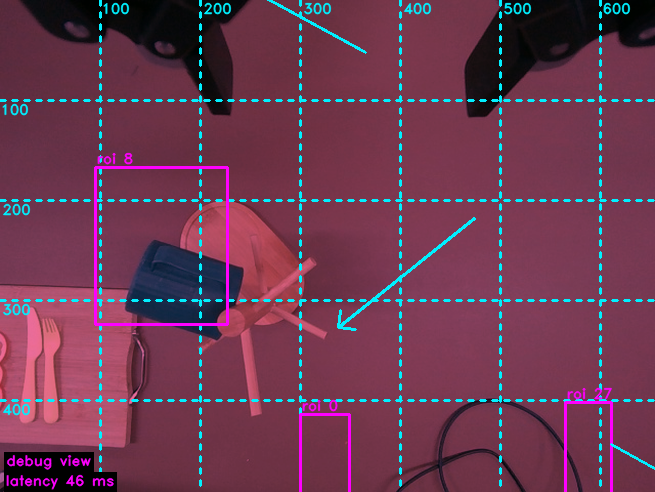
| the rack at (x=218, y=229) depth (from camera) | 62.3 cm |
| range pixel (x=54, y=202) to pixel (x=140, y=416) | 37.0 cm |
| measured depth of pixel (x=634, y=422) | 60.5 cm |
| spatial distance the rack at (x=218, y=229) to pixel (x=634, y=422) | 70.7 cm |
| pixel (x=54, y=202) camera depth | 63.8 cm |
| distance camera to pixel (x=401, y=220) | 62.8 cm |
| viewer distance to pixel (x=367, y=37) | 64.6 cm |
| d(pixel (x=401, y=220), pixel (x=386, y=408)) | 29.4 cm |
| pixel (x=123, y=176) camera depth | 63.8 cm |
